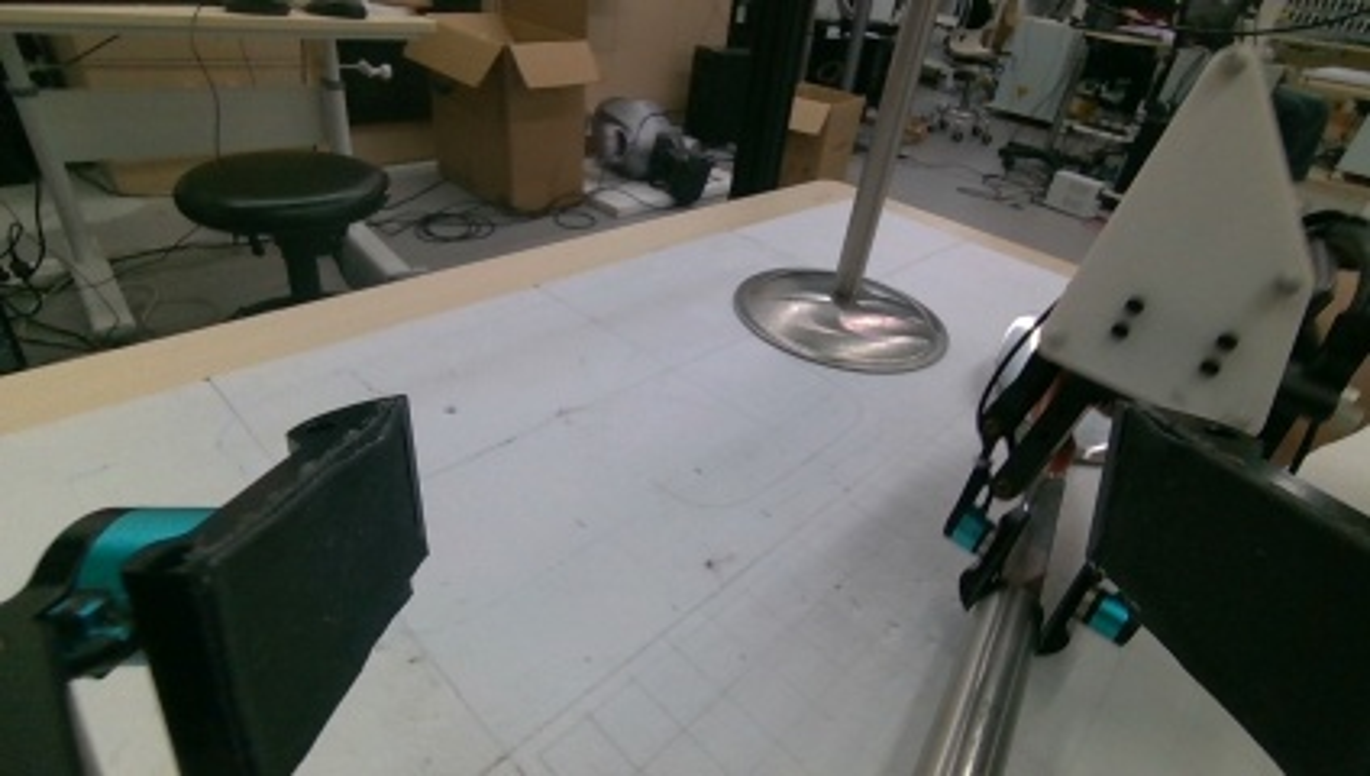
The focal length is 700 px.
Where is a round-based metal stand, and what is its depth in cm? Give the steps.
Position in the image: (874, 331)
Endpoints: (734, 296), (945, 345)
Span in the image = sqrt((945 - 734)**2 + (345 - 296)**2) = 217 px
True span ~ 14.7 cm
Depth = focal length * true span / span in the image = 700 * 14.7 / 217 = 47.4 cm
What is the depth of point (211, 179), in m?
1.11
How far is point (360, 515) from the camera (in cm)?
7.5
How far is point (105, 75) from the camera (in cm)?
167.9
